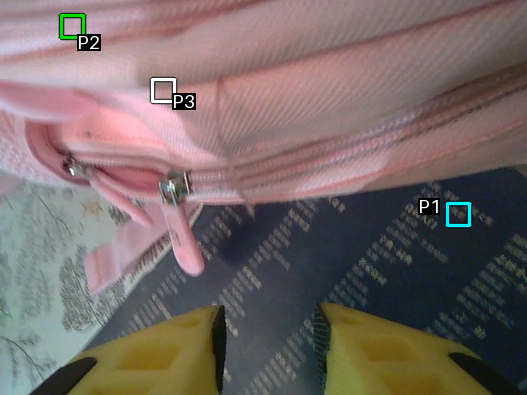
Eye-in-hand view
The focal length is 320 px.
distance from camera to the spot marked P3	7.8 cm
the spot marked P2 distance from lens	7.7 cm
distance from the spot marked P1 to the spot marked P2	11.9 cm
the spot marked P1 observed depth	9.9 cm
